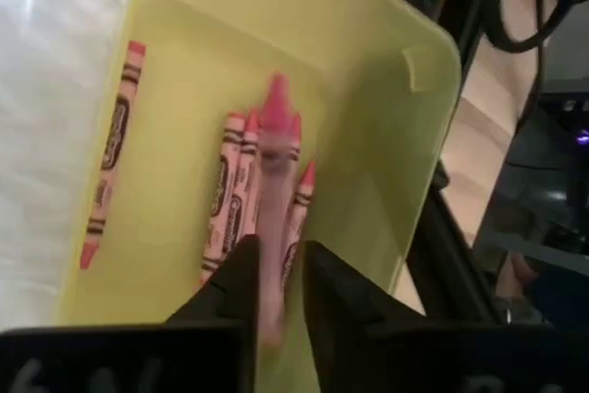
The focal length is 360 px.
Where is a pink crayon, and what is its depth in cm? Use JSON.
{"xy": [305, 189], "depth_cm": 19.3}
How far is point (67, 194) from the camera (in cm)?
14.7
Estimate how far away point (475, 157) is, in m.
0.282
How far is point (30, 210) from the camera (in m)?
0.142
